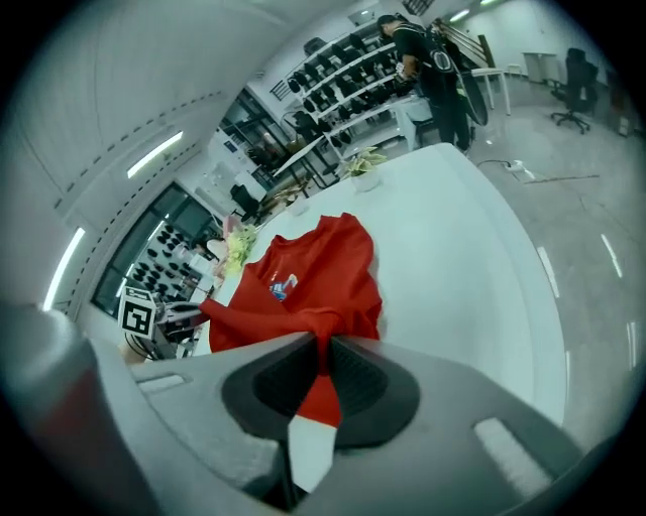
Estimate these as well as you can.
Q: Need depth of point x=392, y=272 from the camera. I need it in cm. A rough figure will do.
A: 18
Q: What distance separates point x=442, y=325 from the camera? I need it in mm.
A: 118
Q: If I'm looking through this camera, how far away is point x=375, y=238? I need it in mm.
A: 229
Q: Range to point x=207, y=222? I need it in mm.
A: 3586
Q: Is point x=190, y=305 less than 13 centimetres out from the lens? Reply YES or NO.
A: NO.
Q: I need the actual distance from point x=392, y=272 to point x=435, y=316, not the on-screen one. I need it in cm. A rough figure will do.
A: 7
